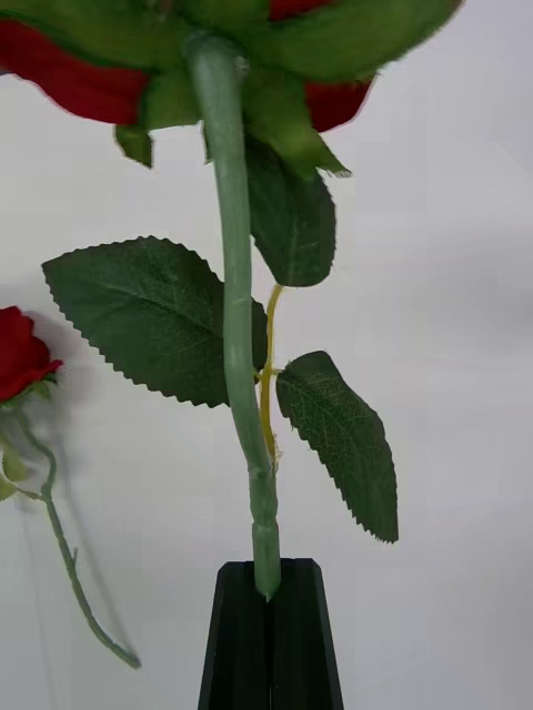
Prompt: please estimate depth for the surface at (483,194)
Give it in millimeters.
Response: 271 millimeters.

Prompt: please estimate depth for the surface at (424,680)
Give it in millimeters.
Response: 308 millimeters.

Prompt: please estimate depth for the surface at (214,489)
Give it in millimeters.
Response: 328 millimeters.

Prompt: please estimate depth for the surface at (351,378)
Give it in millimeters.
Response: 300 millimeters.

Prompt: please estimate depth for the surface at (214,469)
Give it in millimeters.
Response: 326 millimeters.

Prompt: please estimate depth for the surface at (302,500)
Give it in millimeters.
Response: 315 millimeters.

